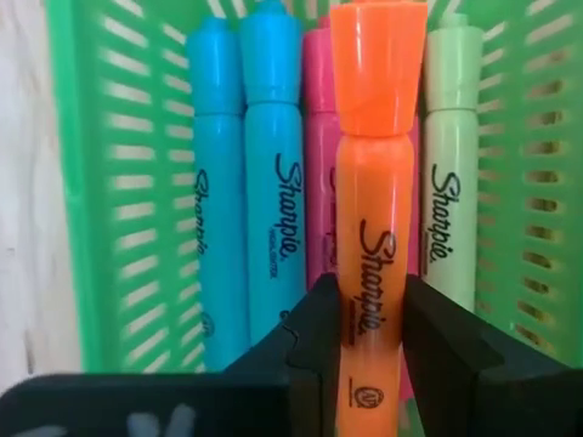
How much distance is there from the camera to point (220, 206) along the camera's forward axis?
0.121m

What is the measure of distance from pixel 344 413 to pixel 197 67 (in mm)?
102

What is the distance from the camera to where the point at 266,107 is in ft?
0.359

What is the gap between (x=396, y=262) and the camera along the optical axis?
0.084 metres

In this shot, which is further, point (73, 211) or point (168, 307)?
point (168, 307)

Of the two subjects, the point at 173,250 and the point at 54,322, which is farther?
the point at 54,322

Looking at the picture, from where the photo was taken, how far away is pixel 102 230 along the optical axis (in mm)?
93

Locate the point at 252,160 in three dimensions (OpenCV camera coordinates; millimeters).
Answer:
(-11, -16, 114)

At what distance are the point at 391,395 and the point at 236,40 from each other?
10.4 cm

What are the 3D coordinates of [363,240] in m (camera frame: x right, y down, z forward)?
(0.015, 0.005, 0.082)

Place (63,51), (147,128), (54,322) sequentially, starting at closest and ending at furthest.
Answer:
(63,51)
(147,128)
(54,322)

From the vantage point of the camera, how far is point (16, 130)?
144mm

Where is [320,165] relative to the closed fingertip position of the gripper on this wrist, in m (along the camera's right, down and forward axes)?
(-0.014, -0.034, 0.004)

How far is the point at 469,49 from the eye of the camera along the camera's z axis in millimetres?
107

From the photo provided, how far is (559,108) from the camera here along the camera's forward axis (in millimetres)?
84

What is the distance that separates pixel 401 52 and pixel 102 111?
2.60 inches

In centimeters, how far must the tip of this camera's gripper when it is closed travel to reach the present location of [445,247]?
2.7

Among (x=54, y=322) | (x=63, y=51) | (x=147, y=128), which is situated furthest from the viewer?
(x=54, y=322)

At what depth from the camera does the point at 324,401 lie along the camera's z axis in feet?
0.216

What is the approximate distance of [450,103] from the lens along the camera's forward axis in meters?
0.109

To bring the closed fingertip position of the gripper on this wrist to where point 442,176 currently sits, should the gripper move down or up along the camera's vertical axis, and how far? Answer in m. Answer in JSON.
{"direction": "up", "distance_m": 0.031}

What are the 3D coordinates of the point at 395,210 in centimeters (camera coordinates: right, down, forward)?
(2.2, -0.2, 8.0)

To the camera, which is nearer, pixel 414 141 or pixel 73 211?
pixel 73 211

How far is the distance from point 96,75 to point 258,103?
0.128ft

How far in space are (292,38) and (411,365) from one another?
0.089m

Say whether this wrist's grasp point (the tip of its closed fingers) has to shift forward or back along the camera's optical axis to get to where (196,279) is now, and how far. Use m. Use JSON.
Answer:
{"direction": "forward", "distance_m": 0.022}

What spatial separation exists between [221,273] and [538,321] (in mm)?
89
